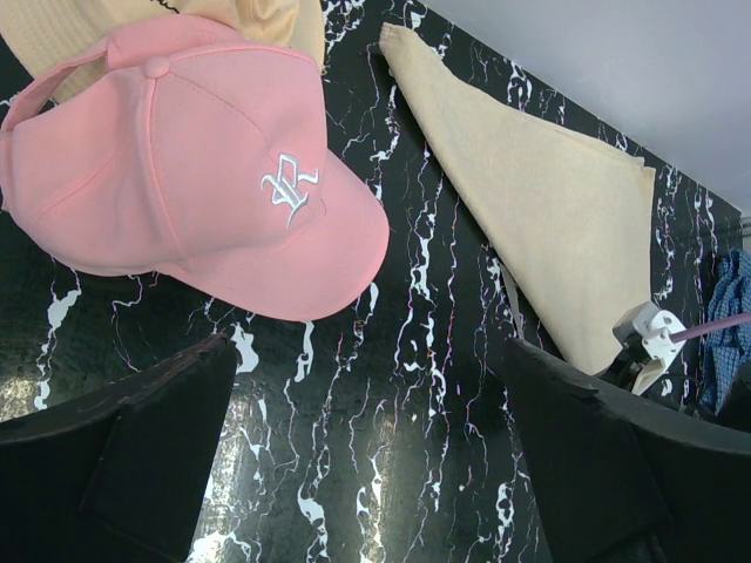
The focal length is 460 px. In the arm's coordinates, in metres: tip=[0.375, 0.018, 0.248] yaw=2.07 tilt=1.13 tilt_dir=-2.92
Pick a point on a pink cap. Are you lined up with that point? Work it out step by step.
Pink cap: at (189, 169)
Spot straight below the gripper: (218, 359)
Error right in the image ≈ -0.047 m
Error up in the image ≈ 0.101 m
Image right, in the arm's axes = (cos(yaw), sin(yaw)) = (cos(2.07), sin(2.07)) = (-0.479, 0.878)
Image up, in the arm's axes = (-sin(yaw), cos(yaw)) = (-0.878, -0.479)
Move = error right × image right + error up × image up = -0.047 × (-0.479, 0.878) + 0.101 × (-0.878, -0.479) = (-0.066, -0.090) m
Target = tip + move = (0.375, 0.018) + (-0.066, -0.090) = (0.309, -0.072) m
Length of the move = √((-0.066)² + (-0.090)²) = 0.112 m
Lined up (within 0.02 m)? 0.112 ≥ 0.02, so no
